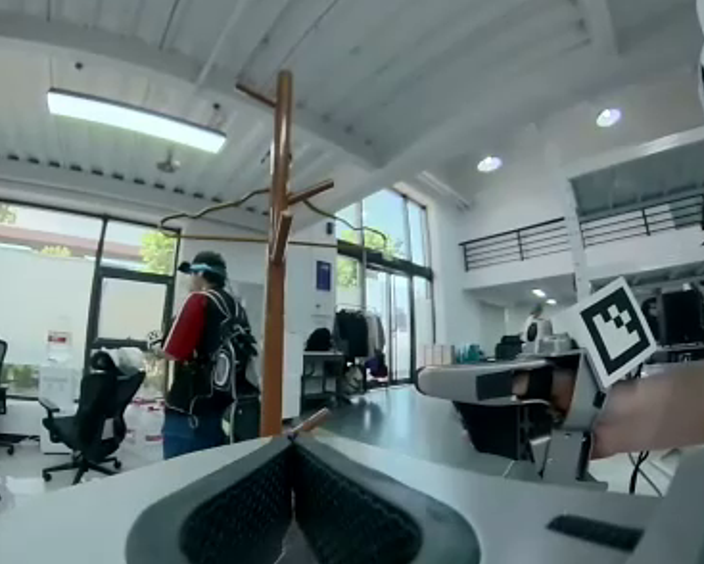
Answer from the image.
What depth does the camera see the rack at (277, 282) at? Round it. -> About 43 centimeters from the camera.
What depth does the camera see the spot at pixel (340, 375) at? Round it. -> About 426 centimeters from the camera.
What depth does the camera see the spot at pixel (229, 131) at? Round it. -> About 214 centimeters from the camera.
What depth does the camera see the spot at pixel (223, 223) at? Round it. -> About 337 centimeters from the camera.
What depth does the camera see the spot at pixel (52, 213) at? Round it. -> About 215 centimeters from the camera.
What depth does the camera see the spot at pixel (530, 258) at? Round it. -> About 673 centimeters from the camera.
